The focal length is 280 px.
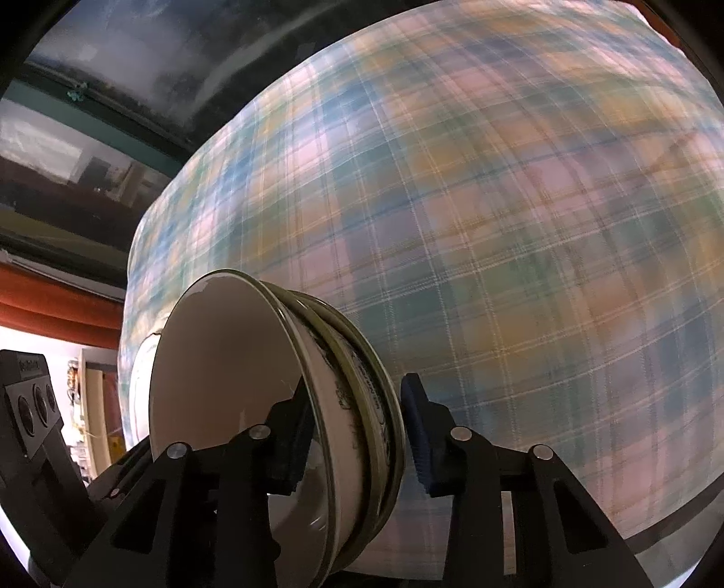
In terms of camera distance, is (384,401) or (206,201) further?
(206,201)

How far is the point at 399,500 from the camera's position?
13.7 cm

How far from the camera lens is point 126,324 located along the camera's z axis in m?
0.412

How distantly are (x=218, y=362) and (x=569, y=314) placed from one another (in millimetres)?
181

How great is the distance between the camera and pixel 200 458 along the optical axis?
0.067 meters

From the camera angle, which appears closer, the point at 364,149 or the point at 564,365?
the point at 564,365

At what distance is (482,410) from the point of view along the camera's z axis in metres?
0.130

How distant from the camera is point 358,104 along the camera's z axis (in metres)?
0.222

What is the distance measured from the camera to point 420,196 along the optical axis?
6.75 inches

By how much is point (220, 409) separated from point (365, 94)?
0.299 m

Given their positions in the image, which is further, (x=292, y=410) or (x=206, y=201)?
(x=206, y=201)

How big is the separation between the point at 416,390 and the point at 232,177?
33.1cm

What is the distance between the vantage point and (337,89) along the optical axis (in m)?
0.245

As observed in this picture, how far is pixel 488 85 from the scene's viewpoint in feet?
0.525

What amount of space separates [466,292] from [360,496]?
0.119 m

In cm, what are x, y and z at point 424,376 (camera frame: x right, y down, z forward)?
(3.6, 3.7, 14.8)

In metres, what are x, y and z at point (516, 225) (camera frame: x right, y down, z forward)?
(0.091, -0.049, 0.139)
